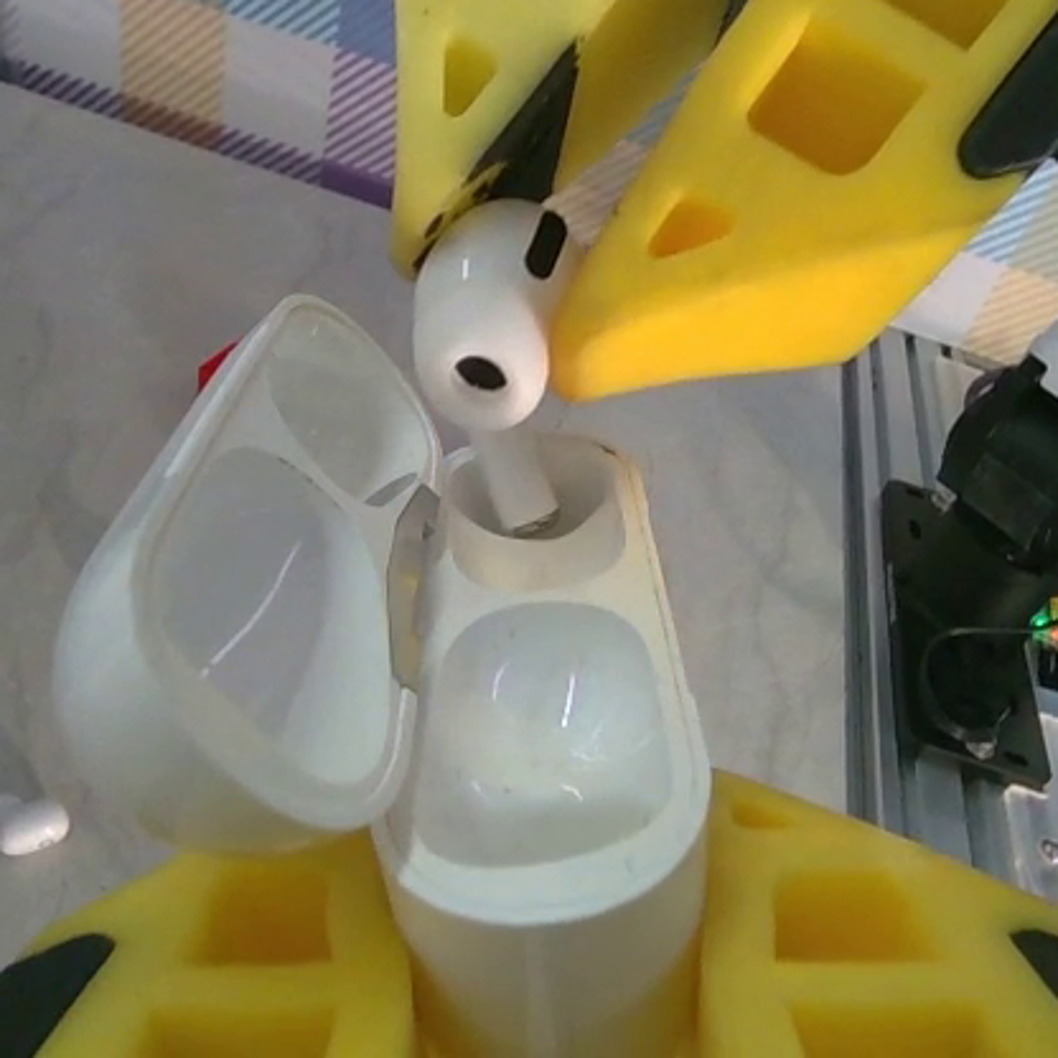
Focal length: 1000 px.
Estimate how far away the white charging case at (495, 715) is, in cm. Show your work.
True size ~ 3.9 cm
Opposite edges: (143, 482), (703, 853)
Apparent size = sqrt((703 - 143)**2 + (853 - 482)**2) = 672 px
Distance from the camera = focal length * true size / apparent size = 1000 * 3.9 / 672 = 5.8 cm
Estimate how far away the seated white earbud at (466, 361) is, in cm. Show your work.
True size ~ 1.1 cm
Opposite edges: (417, 357), (548, 370)
Apparent size = sqrt((548 - 417)**2 + (370 - 357)**2) = 132 px
Distance from the camera = focal length * true size / apparent size = 1000 * 1.1 / 132 = 8.3 cm
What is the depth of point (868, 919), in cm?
6.8
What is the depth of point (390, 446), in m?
0.087
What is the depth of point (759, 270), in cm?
7.7
